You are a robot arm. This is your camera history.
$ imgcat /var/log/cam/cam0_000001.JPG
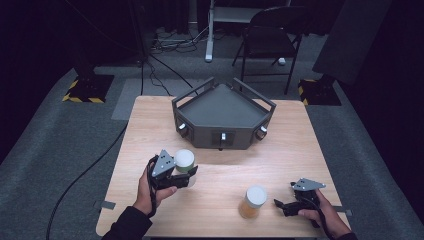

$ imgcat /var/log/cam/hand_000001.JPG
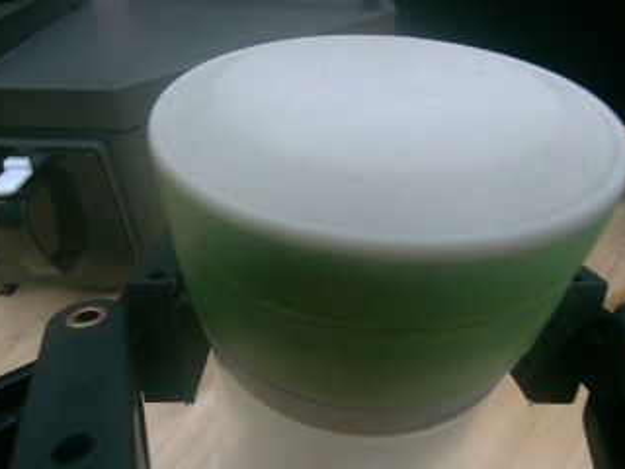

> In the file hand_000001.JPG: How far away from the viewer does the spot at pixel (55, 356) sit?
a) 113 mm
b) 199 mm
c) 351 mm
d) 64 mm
d
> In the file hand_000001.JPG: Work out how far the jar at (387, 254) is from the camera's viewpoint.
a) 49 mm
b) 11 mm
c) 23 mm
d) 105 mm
a
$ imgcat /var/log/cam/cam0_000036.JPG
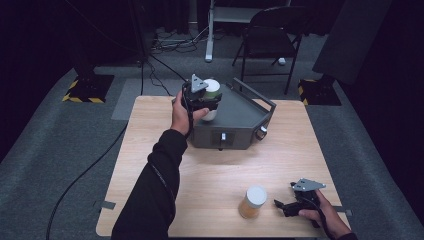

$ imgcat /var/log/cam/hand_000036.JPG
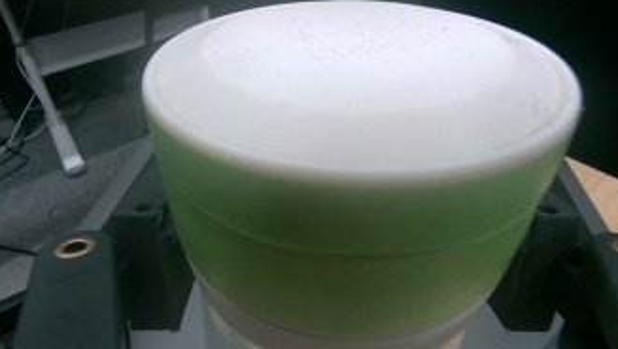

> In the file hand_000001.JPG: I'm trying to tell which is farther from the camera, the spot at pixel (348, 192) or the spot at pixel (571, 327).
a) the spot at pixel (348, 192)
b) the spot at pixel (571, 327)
b
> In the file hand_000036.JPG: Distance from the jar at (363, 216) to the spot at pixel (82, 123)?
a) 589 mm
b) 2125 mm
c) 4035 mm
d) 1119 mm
b
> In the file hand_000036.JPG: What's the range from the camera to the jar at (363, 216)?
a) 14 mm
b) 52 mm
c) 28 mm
b
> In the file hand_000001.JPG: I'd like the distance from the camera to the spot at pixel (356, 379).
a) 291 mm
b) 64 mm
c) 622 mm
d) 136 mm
b
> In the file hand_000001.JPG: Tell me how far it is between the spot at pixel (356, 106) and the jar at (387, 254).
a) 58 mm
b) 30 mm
b
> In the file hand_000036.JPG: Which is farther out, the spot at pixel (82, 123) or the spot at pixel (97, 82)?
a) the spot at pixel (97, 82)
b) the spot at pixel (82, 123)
a
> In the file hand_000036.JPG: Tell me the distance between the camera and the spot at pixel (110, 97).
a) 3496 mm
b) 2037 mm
b
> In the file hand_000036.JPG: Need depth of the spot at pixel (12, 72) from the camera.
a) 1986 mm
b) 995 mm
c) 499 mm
a
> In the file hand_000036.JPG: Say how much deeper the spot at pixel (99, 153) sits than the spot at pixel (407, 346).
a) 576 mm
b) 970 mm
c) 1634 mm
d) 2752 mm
c
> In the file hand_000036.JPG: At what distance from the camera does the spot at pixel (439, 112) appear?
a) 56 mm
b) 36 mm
a
